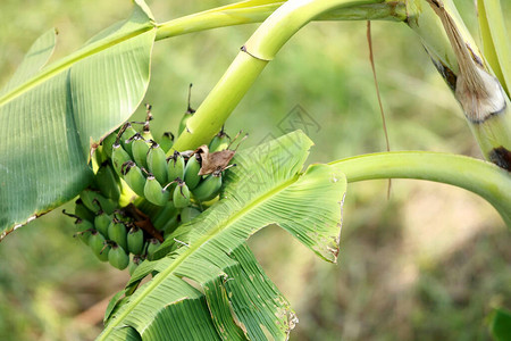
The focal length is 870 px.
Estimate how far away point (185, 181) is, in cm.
188.0
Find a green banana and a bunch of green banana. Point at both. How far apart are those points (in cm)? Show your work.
Green banana: pixel (157, 163), depth ≈ 184.3 cm
Bunch of green banana: pixel (144, 191), depth ≈ 184.6 cm
Gap across the image ≈ 6.6 cm
Depth gap = 184.6 - 184.3 = 0.3 cm
Distance = sqrt(gap across the image^2 + depth gap^2) = sqrt(6.6^2 + 0.3^2) = 6.6 cm
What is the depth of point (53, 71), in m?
2.038
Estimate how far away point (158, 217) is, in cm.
200.3
